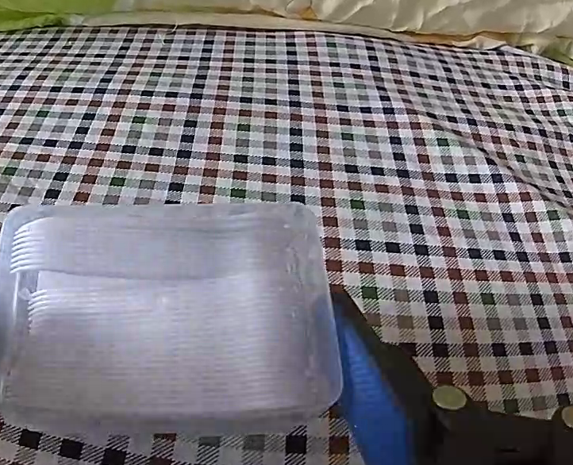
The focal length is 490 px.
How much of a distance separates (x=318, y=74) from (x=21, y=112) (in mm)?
179

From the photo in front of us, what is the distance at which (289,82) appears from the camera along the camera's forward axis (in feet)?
0.927

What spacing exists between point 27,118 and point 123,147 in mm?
64

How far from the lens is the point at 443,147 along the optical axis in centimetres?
25.5

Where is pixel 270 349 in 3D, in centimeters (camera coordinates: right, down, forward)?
(-0.3, 2.6, 10.6)

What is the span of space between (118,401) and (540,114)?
309 millimetres

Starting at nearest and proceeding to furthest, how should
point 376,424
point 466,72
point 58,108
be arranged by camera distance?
point 376,424 < point 58,108 < point 466,72

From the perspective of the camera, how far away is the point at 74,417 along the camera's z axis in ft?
0.295

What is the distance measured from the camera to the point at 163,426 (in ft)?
0.317

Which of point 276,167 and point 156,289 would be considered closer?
point 156,289

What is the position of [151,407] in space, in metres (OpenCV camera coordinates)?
(-0.026, 0.037, 0.095)

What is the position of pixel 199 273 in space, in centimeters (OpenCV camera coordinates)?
(-2.0, 1.0, 11.3)

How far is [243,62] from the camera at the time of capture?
0.293 m

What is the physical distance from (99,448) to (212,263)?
0.238 ft

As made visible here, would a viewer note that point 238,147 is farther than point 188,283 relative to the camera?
Yes

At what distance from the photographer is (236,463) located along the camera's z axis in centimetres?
13.7

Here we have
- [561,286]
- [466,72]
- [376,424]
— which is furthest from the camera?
[466,72]

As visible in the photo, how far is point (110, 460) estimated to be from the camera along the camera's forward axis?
13.0 cm

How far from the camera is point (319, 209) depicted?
21.6 cm

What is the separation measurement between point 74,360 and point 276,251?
0.173ft

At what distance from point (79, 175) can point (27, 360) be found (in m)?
0.135

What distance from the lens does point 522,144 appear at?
26.9 cm

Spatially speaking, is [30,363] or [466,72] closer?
[30,363]
